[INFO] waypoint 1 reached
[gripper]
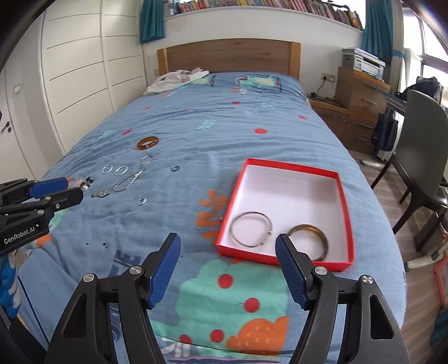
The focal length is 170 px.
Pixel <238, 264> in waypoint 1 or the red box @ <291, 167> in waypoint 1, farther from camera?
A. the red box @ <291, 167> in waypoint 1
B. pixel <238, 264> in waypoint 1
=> A. the red box @ <291, 167> in waypoint 1
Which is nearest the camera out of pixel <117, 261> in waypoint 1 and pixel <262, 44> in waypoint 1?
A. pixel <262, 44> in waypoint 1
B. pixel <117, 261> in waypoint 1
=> B. pixel <117, 261> in waypoint 1
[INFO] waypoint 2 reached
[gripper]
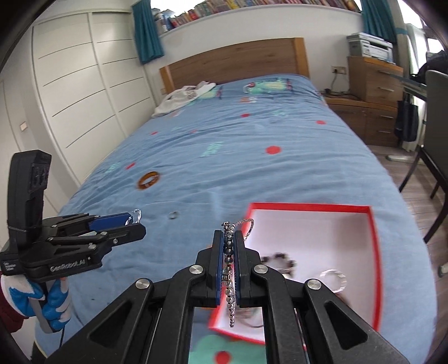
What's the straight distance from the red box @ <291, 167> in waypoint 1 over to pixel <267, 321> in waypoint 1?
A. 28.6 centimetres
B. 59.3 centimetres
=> A. 28.6 centimetres
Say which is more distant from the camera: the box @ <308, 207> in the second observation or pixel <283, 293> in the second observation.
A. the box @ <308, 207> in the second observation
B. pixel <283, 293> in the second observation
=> A. the box @ <308, 207> in the second observation
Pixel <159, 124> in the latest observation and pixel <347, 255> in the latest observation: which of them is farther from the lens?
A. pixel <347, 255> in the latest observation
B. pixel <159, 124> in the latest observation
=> B. pixel <159, 124> in the latest observation
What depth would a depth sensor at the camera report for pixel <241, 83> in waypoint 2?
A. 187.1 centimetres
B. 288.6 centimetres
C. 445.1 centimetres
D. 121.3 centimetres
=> D. 121.3 centimetres
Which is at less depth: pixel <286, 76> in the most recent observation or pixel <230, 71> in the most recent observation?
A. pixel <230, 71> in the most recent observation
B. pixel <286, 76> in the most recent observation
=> B. pixel <286, 76> in the most recent observation
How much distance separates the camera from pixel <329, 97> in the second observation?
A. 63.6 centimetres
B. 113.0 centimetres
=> B. 113.0 centimetres
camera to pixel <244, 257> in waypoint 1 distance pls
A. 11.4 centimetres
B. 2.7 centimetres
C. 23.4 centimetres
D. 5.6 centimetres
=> C. 23.4 centimetres
